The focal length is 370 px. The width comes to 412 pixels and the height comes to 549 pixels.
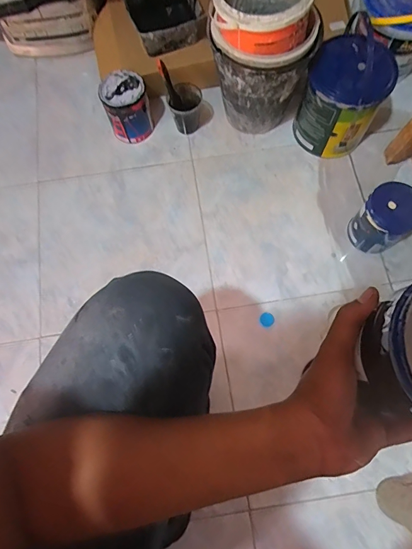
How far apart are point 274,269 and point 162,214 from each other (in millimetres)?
290

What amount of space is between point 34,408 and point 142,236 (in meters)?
0.533

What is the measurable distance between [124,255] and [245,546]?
2.020 ft

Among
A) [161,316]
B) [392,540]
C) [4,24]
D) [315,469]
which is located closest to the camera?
[315,469]

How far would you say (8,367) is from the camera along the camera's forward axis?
2.547ft

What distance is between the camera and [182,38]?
0.845 m

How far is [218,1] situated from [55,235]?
561 millimetres

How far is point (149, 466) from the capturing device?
0.935ft

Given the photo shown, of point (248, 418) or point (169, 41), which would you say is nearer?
point (248, 418)

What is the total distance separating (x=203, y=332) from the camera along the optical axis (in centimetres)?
41.0

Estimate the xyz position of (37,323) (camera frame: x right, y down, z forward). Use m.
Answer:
(-0.362, 0.106, 0.796)

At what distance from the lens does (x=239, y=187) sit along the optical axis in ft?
2.962

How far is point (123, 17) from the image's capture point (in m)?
0.786

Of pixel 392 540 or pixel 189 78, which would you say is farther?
pixel 189 78

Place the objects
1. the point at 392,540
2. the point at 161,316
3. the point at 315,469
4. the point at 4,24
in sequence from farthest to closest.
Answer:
the point at 4,24
the point at 392,540
the point at 161,316
the point at 315,469

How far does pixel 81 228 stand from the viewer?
2.704ft

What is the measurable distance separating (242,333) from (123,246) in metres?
0.327

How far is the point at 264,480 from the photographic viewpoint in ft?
0.959

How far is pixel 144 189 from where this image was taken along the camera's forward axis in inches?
34.73

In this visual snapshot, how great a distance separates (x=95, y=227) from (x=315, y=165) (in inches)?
21.49

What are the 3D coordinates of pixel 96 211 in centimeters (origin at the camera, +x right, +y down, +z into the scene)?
(-24.6, -14.2, 83.3)

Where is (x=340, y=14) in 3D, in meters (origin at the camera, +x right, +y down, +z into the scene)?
(0.332, -0.643, 0.915)

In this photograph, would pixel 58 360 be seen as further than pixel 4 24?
No
